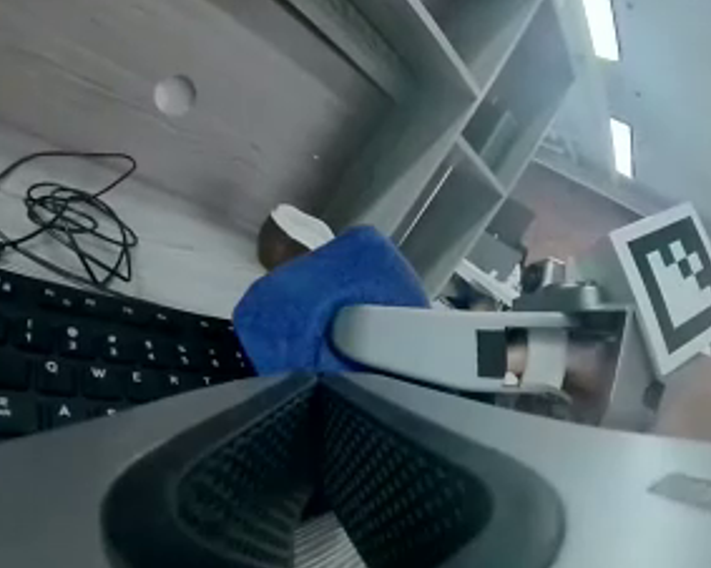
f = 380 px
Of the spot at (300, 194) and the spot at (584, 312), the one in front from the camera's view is the spot at (584, 312).
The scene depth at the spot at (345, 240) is two hundred fifteen millimetres.
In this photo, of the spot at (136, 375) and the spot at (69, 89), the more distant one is the spot at (69, 89).
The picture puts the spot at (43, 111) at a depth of two hundred eighty-three millimetres.
